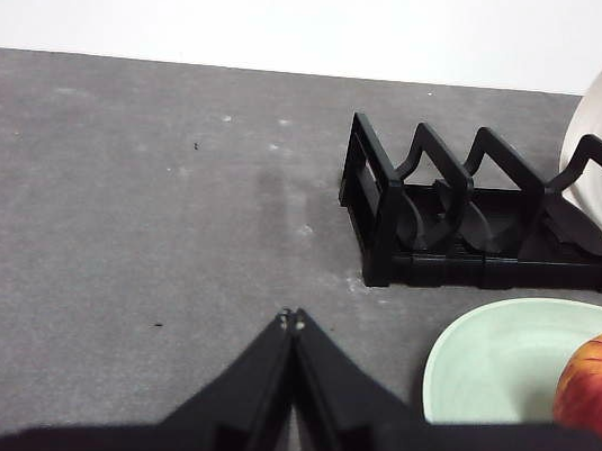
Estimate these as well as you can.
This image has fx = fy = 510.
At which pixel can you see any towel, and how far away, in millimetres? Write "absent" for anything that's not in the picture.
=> absent
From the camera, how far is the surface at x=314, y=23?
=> 714 millimeters
